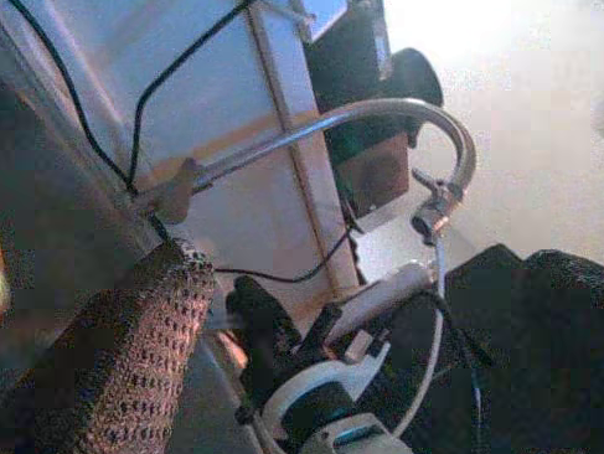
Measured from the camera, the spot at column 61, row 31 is 43 cm away.
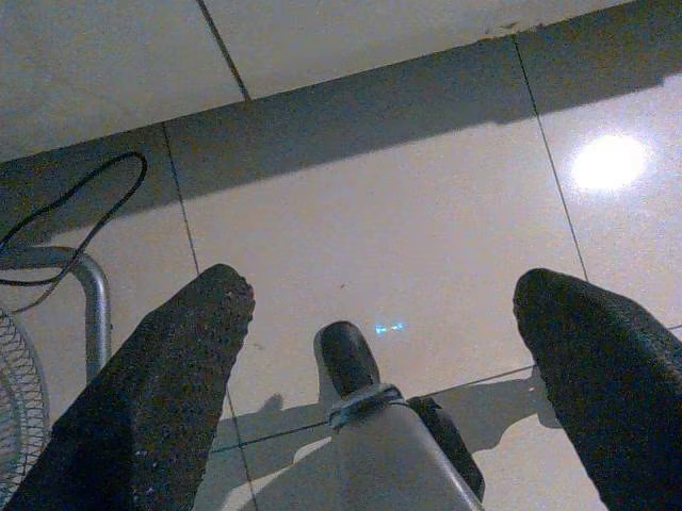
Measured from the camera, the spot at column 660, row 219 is 65 cm away.
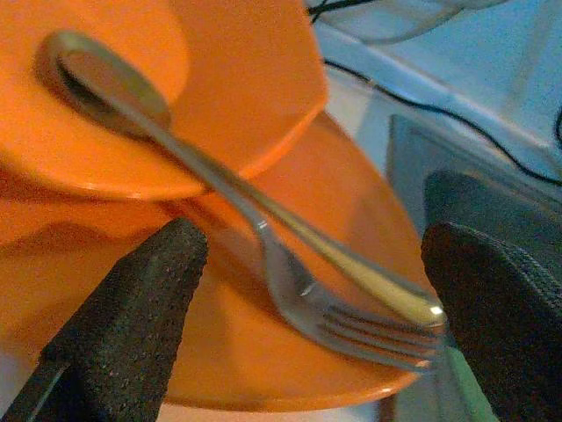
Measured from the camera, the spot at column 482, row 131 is 42 cm away.
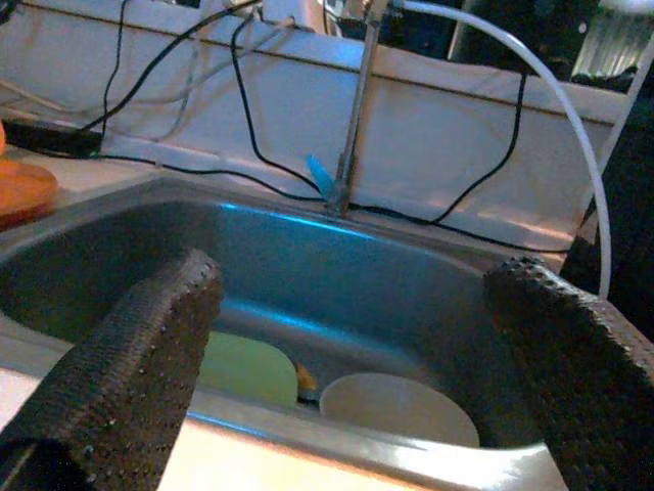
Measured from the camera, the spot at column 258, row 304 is 60 cm away.
